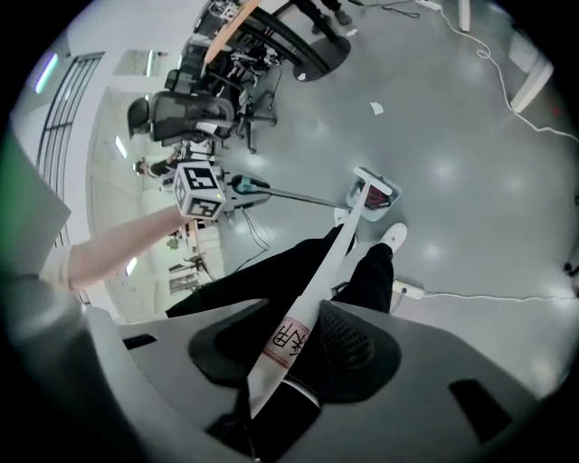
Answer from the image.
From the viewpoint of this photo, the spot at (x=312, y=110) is 0.9 meters away.
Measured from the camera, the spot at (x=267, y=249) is 1.5 meters away.
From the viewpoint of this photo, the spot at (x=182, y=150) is 2.1 meters away.
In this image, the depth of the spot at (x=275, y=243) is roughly 1.4 meters.
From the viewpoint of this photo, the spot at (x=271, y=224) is 1.4 meters away.
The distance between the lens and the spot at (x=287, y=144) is 1.1 meters.
